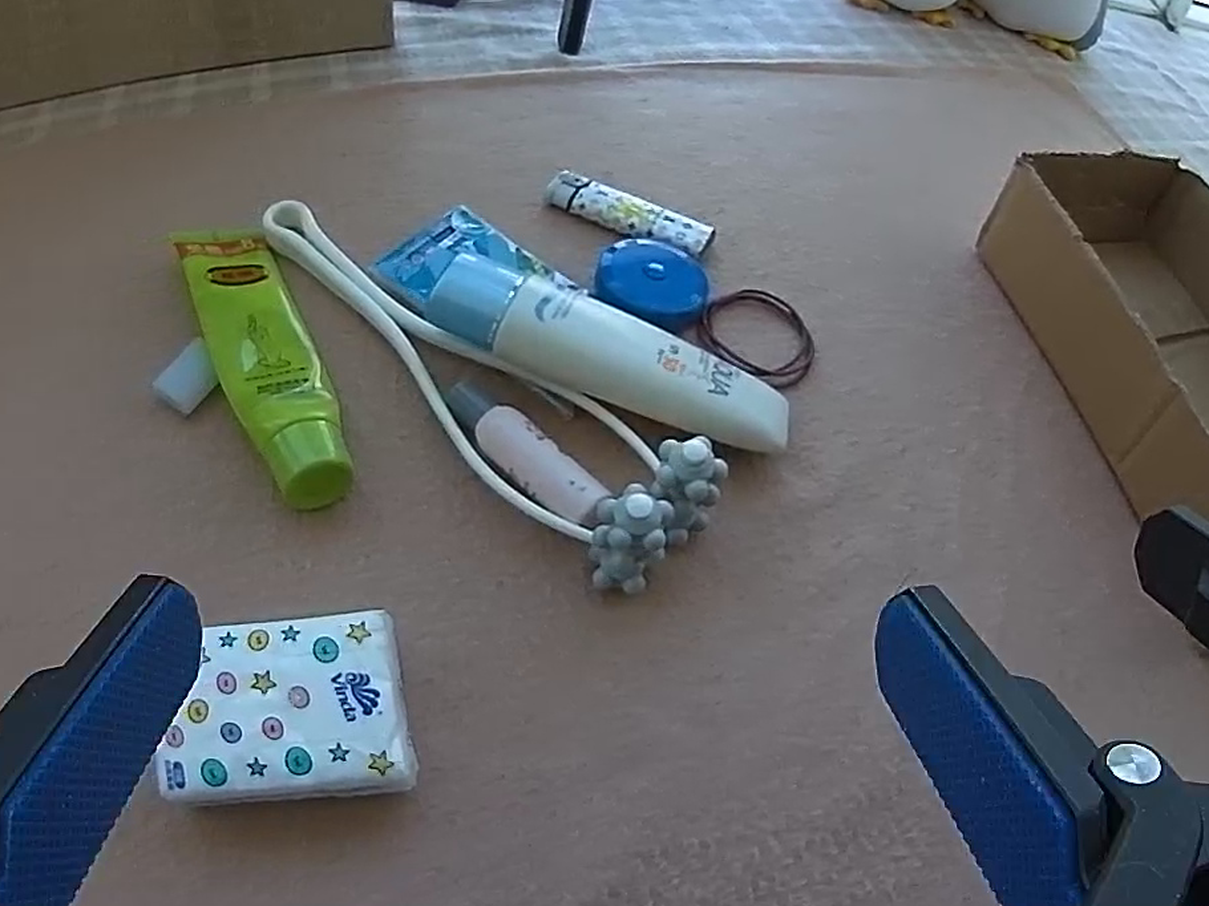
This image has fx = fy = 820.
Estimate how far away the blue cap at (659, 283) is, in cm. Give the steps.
Real size ≈ 5.1 cm
Opposite edges: (598, 256), (706, 305)
Size in pixels = sqrt((706 - 598)^2 + (305 - 256)^2) = 119 px
Distance = focal length * real size / size in pixels = 820 * 5.1 / 119 = 35.1 cm
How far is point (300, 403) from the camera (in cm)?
28.7
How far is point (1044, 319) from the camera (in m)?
0.349
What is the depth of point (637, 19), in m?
0.542
